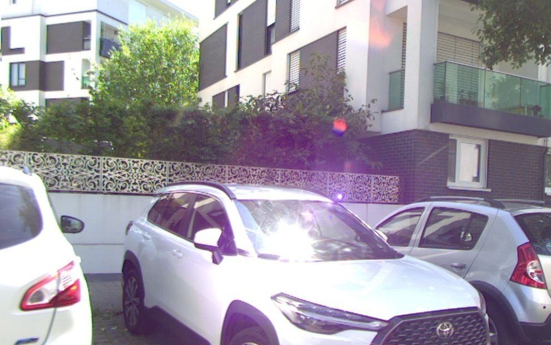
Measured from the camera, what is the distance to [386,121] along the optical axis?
13.6m

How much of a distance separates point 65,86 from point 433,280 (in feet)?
150

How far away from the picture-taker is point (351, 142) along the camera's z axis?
12492mm

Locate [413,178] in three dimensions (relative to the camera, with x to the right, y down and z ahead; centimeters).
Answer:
(324, 13, 1270)

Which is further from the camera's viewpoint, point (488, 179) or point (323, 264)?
point (488, 179)

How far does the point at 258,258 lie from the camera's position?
3.80 m

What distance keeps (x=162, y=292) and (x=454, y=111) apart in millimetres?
9514

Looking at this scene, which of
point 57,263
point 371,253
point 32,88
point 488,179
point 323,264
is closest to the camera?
point 57,263

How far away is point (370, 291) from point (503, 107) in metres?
11.4

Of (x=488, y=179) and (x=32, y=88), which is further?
(x=32, y=88)

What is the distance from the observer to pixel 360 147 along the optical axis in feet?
47.3

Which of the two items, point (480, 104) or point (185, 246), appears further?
point (480, 104)

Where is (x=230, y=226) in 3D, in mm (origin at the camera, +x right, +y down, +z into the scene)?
(-336, 396, 4220)

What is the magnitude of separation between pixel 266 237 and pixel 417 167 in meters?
9.27

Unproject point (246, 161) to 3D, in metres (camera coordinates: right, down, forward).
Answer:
(-0.58, -0.20, 11.35)

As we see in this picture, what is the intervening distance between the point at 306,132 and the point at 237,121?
1.47m

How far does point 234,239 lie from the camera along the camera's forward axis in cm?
413

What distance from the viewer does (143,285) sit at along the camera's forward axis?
5.39 meters

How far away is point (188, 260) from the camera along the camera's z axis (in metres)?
4.49

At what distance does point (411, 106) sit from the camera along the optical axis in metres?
12.7

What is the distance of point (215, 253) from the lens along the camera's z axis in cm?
422

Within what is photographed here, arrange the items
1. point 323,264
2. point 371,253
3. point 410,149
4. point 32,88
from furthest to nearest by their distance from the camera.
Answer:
1. point 32,88
2. point 410,149
3. point 371,253
4. point 323,264

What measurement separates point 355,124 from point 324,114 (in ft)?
4.75
